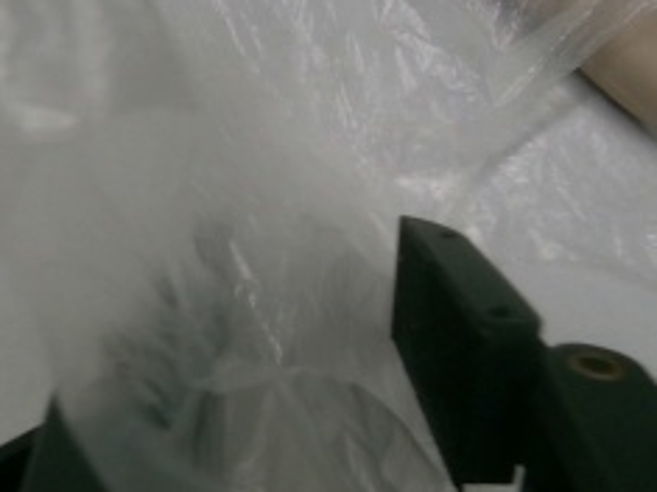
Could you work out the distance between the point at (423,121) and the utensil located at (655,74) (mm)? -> about 54 millimeters
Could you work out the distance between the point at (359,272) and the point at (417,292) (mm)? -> about 14 millimeters
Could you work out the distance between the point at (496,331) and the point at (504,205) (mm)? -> about 74 millimeters
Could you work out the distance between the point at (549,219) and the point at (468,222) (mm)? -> about 18 millimeters
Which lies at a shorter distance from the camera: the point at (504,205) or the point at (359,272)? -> the point at (359,272)
